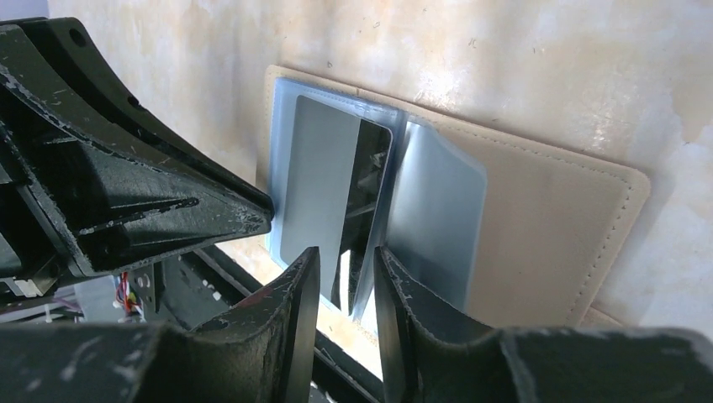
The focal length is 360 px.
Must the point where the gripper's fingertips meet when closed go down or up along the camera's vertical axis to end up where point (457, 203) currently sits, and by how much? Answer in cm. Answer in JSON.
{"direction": "up", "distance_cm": 2.1}

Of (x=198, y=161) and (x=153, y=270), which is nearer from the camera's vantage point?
(x=198, y=161)

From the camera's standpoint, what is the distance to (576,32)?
9.7 centimetres

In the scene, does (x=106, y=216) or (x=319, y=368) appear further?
(x=319, y=368)

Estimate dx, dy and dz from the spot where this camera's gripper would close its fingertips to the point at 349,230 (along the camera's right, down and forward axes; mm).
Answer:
(1, -9, 8)

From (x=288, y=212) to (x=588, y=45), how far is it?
0.455 feet

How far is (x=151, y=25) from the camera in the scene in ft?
0.897

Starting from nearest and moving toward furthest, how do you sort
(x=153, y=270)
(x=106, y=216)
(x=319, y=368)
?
(x=106, y=216) < (x=319, y=368) < (x=153, y=270)

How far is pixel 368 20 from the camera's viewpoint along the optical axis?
0.463ft

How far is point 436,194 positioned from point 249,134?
4.92 inches

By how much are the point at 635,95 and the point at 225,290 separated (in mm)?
261

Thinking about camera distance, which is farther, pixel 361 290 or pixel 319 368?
pixel 319 368

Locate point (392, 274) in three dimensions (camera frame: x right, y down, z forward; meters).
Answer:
(0.010, 0.021, 0.108)

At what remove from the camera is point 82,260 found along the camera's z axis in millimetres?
157

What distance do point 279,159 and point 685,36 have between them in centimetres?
15.4

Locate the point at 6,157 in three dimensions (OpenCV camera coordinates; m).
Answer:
(-0.125, -0.017, 0.128)

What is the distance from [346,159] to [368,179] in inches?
0.54

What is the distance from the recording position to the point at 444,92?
0.125 meters

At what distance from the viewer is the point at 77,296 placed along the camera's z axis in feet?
2.059

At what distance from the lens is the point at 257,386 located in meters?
0.053

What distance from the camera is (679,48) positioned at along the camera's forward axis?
0.084 metres

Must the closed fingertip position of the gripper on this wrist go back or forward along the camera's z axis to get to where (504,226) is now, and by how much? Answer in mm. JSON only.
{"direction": "back", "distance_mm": 30}

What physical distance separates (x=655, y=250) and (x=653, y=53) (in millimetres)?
49

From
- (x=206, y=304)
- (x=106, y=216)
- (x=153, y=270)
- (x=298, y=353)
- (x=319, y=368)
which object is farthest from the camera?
(x=153, y=270)

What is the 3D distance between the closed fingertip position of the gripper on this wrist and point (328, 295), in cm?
3.4

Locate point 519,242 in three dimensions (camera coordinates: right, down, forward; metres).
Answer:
(0.052, 0.012, 0.116)

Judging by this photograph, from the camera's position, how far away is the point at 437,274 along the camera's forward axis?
0.135 meters
